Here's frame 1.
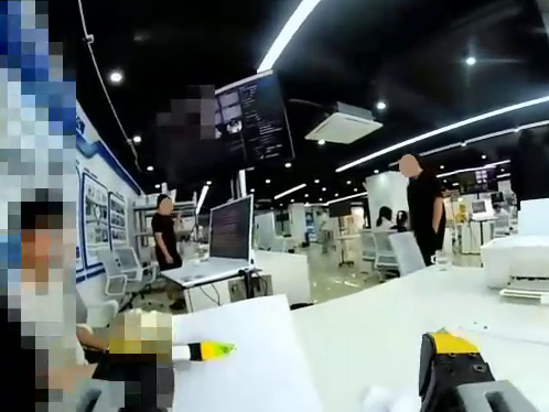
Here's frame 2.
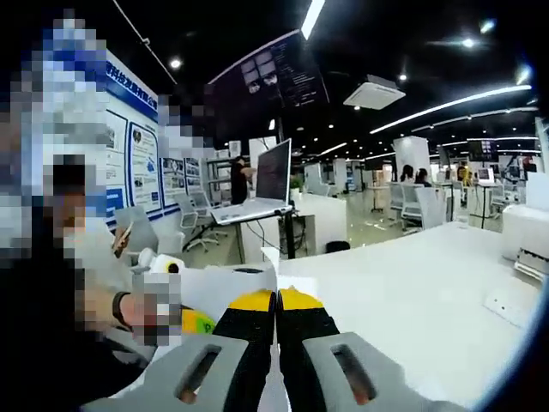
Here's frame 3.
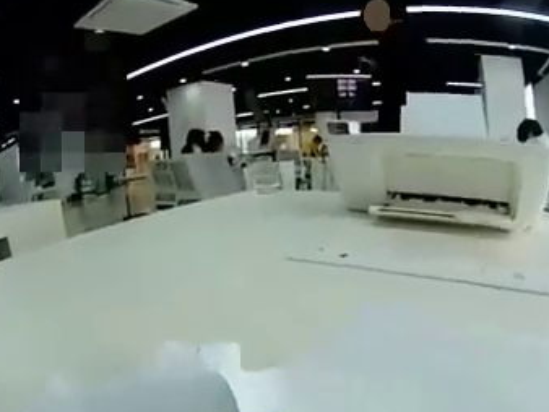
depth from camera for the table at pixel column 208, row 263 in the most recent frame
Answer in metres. Relative to the camera, the table at pixel column 208, row 263 in the most recent frame sits at a depth of 0.38 metres.
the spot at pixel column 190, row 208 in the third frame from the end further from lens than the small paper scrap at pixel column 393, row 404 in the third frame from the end Yes
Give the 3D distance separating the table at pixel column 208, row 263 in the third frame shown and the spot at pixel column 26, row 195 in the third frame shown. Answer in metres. The 3D distance between the table at pixel column 208, row 263 in the third frame shown and the spot at pixel column 26, row 195 in the third frame shown comes to 3.47 metres.
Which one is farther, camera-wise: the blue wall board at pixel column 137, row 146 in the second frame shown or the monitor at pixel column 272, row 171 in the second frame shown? Of the blue wall board at pixel column 137, row 146 in the second frame shown and the monitor at pixel column 272, row 171 in the second frame shown, the more distant from the viewpoint is the blue wall board.
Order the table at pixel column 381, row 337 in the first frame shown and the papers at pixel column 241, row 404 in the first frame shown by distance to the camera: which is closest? Between the table at pixel column 381, row 337 in the first frame shown and the papers at pixel column 241, row 404 in the first frame shown, the one more in the foreground is the papers.
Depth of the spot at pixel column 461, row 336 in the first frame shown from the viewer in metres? The range from the camera to the spot at pixel column 461, row 336 in the first frame shown is 0.29 metres.
